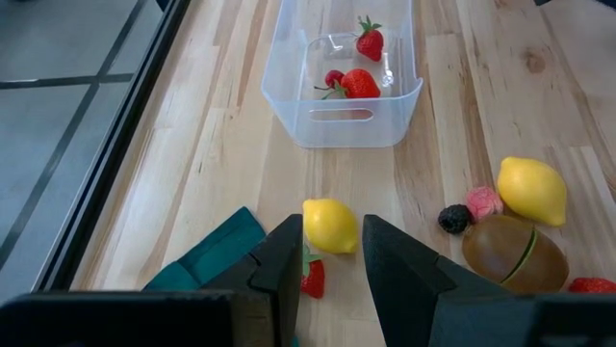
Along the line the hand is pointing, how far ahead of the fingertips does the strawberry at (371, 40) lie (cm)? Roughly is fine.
The remaining forward travel before the fingers are even with the strawberry at (371, 40) is 30 cm.

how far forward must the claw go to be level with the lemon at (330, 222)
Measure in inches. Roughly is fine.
The axial distance from the jaws to the lemon at (330, 222) is 5 in.

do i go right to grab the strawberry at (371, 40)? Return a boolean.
true

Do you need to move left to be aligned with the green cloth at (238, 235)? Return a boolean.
true

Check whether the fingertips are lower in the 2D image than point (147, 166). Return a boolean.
True.

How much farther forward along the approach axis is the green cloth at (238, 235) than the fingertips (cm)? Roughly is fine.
The green cloth at (238, 235) lies ahead of the gripper tips, along the gripper axis, by 17 cm.

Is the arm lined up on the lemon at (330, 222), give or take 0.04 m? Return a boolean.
false

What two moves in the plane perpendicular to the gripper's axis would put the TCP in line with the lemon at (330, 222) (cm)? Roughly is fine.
The alignment correction needed for the lemon at (330, 222) in the gripper's own frame is 1 cm right and 7 cm down.

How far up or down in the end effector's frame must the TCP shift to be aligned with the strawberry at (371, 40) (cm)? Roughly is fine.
The TCP, moving up or down in the end effector's frame to center on the strawberry at (371, 40), needs to go 8 cm up.

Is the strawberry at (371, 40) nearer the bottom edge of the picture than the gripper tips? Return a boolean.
False.

